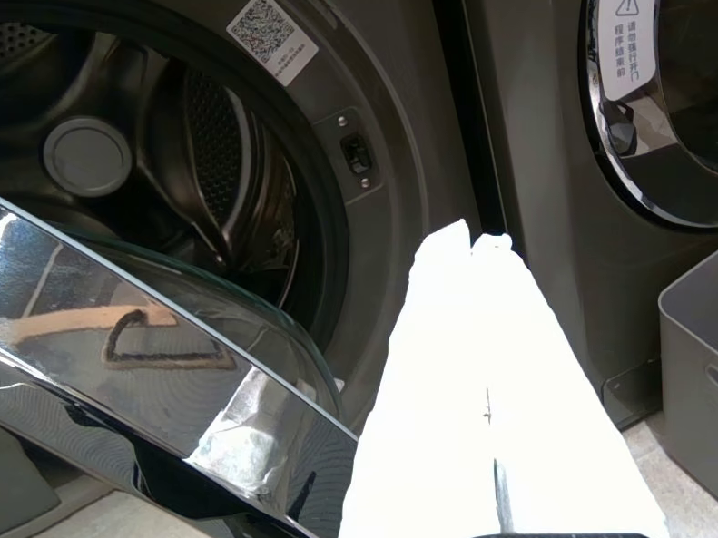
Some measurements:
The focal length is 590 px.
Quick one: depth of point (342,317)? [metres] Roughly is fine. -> The depth is 0.58 m.
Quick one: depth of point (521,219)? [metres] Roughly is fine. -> The depth is 0.58 m.
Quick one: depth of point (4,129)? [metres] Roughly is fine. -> The depth is 0.84 m.
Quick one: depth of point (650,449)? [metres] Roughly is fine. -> The depth is 0.81 m.
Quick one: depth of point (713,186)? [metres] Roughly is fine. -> The depth is 0.59 m.
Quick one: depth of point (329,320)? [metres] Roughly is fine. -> The depth is 0.58 m.
